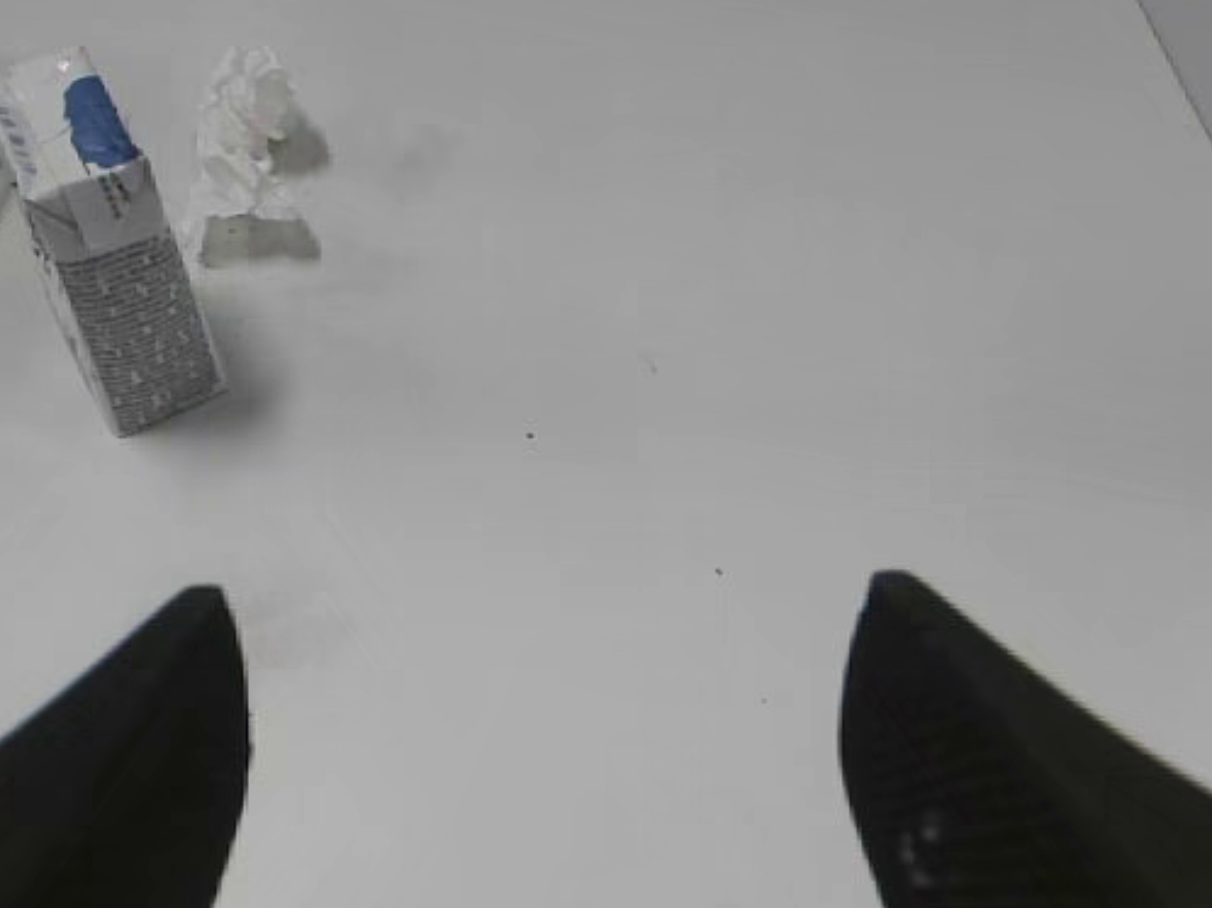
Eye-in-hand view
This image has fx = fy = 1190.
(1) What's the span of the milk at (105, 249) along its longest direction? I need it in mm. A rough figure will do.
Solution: Approximately 118 mm.
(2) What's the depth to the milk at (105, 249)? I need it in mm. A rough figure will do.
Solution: Approximately 343 mm.
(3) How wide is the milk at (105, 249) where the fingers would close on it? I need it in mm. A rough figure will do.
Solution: Approximately 36 mm.
